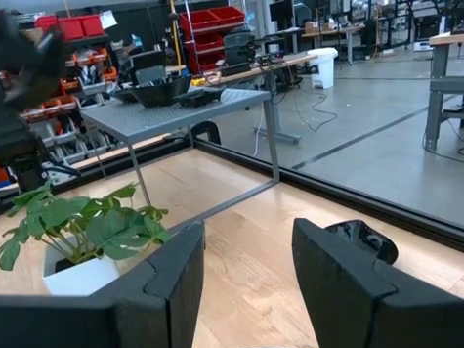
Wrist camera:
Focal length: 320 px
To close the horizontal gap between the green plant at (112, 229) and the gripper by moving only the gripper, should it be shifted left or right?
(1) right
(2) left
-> 2
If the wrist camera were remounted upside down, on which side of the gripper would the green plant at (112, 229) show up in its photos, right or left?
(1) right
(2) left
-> 1
